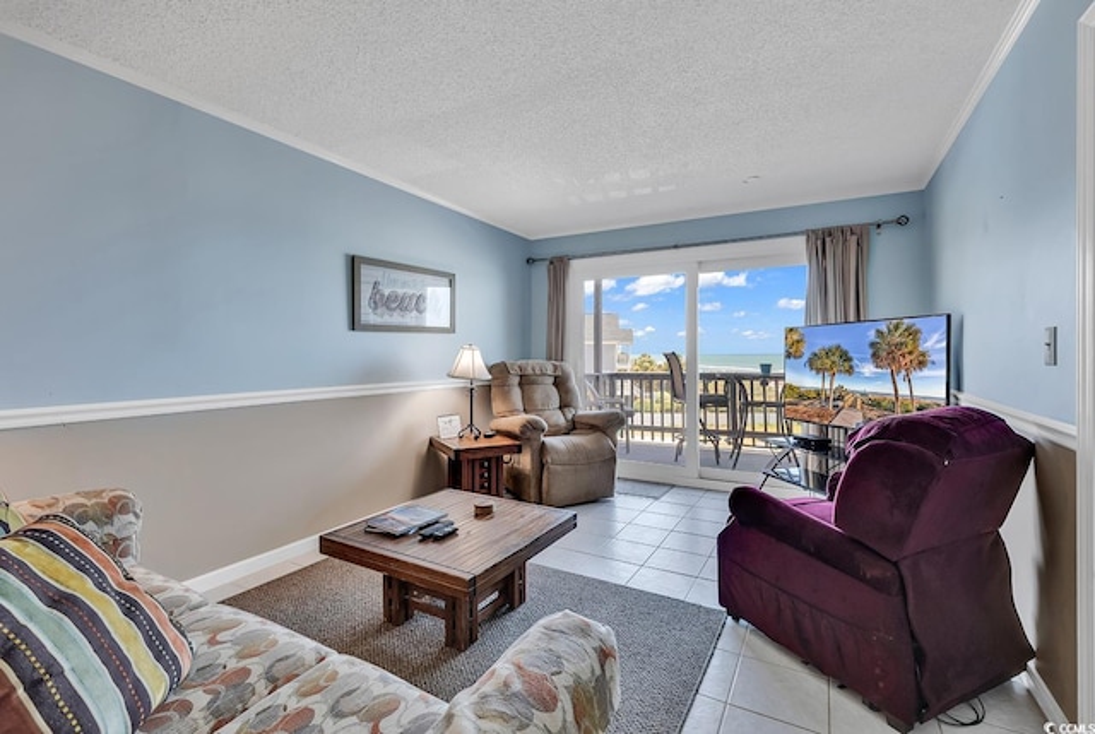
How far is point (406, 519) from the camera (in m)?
2.193
